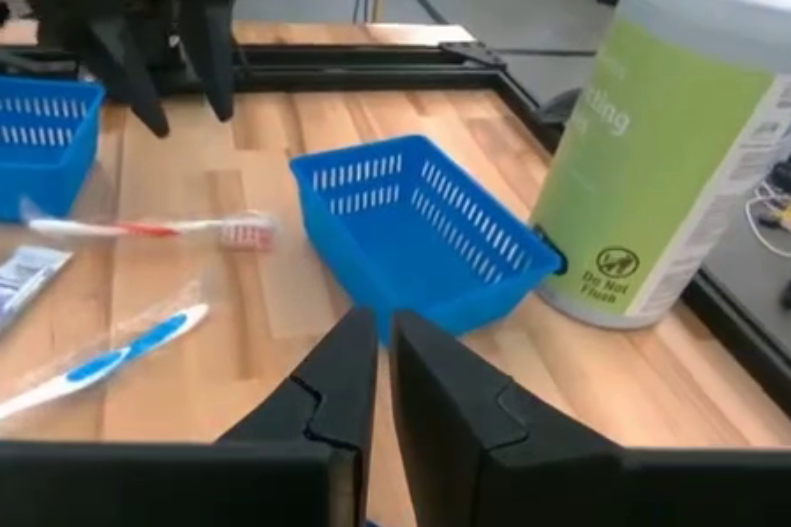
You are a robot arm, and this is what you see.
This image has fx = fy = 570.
Turn the picture a full 360 degrees. Is the tall green-and-white cylinder at [739, 25] now to the left or right of the toothbrush at [101, 367]? Answer: right
Hit the toothbrush at [101, 367] from its left side, as seen in the image: would it move toward the picture's middle? Answer: yes
If an object sitting exactly at the photo's centre swapped places with the tall green-and-white cylinder at [739, 25], which way would that object move, right or left? Answer: right
